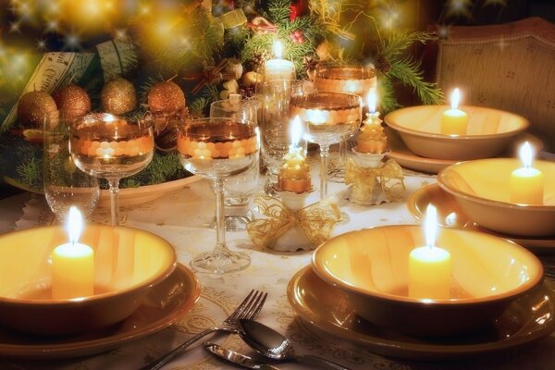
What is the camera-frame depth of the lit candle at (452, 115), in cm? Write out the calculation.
Edge pixels: (456, 87), (456, 136)
True size across the line of sight ≈ 10.4 cm
Apparent size = 136 − 87 = 49 px
Focal length ≈ 810 px
Depth = focal length × true size / apparent size = 810 × 10.4 / 49 = 171.9 cm
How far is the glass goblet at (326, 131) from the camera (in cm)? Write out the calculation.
Edge pixels: (293, 96), (327, 198)
True size across the line of sight ≈ 18.6 cm
Apparent size = √((327 − 293)² + (198 − 96)²) = 108 px
Depth = focal length × true size / apparent size = 810 × 18.6 / 108 = 139.5 cm
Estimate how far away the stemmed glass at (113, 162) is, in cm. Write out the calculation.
Edge pixels: (112, 114), (112, 224)
True size across the line of sight ≈ 16.5 cm
Apparent size = 224 − 114 = 110 px
Depth = focal length × true size / apparent size = 810 × 16.5 / 110 = 121.5 cm
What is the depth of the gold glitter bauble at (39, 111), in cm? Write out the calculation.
Edge pixels: (16, 109), (57, 110)
True size across the line of sight ≈ 7.4 cm
Apparent size = √((57 − 16)² + (110 − 109)²) = 41 px
Depth = focal length × true size / apparent size = 810 × 7.4 / 41 = 146.2 cm
